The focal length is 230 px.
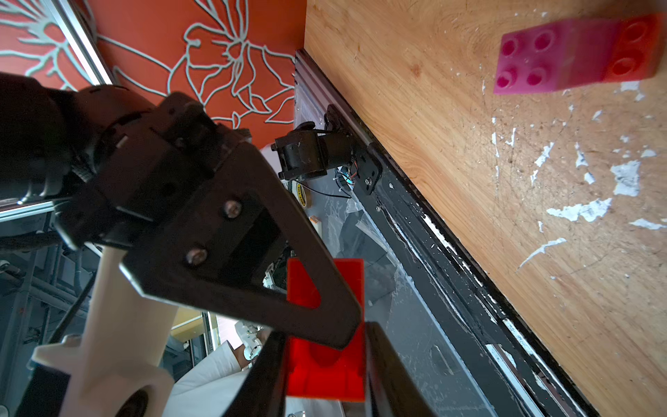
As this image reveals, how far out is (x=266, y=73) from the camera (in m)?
0.617

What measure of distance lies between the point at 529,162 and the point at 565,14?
103mm

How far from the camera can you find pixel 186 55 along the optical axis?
0.517 meters

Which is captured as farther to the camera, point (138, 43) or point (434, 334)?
point (138, 43)

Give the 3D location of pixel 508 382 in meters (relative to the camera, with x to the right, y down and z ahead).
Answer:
(0.221, 0.203, 0.283)

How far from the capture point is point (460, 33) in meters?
0.237

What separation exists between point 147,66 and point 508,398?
32.07 inches

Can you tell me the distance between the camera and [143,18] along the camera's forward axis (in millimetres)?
447

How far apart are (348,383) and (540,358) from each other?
280mm

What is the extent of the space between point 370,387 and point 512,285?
249mm

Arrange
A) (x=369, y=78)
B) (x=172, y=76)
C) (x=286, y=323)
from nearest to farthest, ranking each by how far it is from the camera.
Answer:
(x=286, y=323), (x=369, y=78), (x=172, y=76)

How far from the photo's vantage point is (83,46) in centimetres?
42.9

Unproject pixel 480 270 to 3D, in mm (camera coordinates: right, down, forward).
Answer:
(187, 76, 282)

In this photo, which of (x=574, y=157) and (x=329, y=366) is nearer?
(x=329, y=366)

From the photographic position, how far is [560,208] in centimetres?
19.9

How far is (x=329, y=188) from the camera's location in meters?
0.620

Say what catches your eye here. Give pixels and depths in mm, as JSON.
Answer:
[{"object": "brick", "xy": [325, 360], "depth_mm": 94}]

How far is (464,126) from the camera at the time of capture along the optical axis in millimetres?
256
